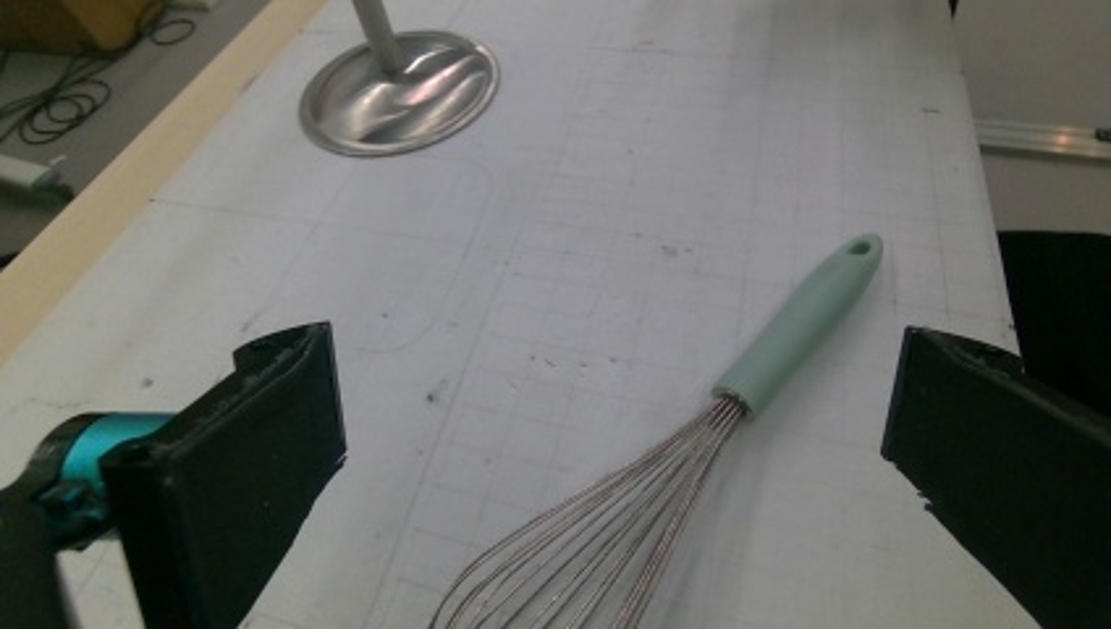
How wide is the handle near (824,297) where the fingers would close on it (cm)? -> About 2.0 cm
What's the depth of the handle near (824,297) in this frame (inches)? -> About 10.3 in
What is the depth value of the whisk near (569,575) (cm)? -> About 22.6 cm
